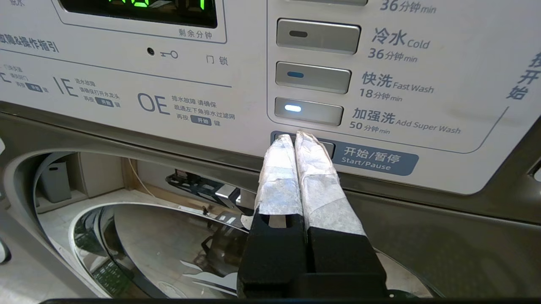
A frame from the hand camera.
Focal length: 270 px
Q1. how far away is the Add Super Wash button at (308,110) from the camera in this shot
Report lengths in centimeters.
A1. 12.8 cm

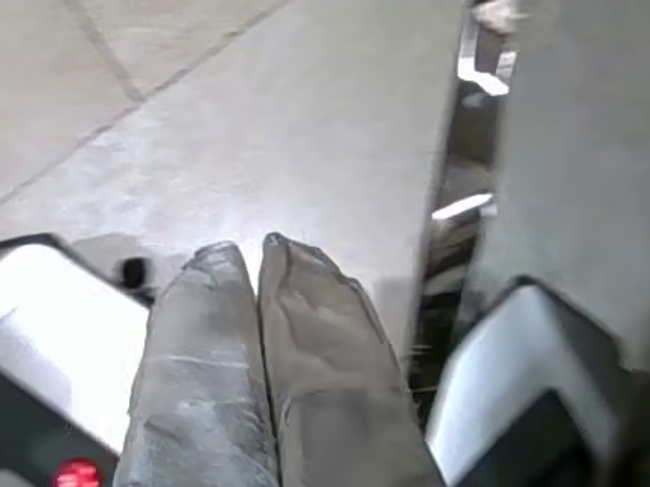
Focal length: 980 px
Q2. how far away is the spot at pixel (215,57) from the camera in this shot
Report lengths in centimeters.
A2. 95.2 cm

